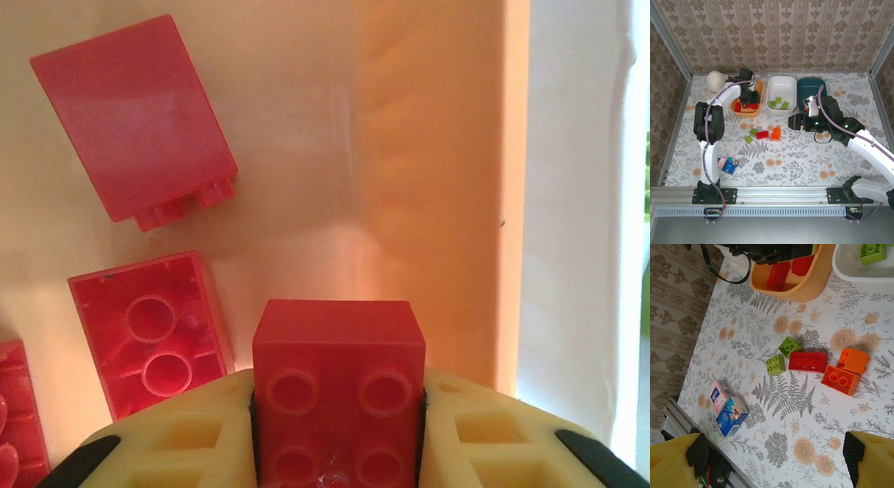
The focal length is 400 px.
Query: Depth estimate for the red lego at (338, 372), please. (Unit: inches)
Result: Roughly 3 inches from the viewpoint.
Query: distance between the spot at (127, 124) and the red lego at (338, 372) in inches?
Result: Looks like 3 inches.
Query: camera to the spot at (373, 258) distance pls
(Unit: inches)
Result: Somewhere near 5 inches.
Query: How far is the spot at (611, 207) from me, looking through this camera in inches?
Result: Roughly 3 inches from the viewpoint.
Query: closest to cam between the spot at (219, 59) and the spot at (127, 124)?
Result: It's the spot at (127, 124).
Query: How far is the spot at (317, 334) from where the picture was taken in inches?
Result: Roughly 3 inches.
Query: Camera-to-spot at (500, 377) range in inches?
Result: 3 inches or so.
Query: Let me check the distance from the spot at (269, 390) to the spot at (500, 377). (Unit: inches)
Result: ~2 inches
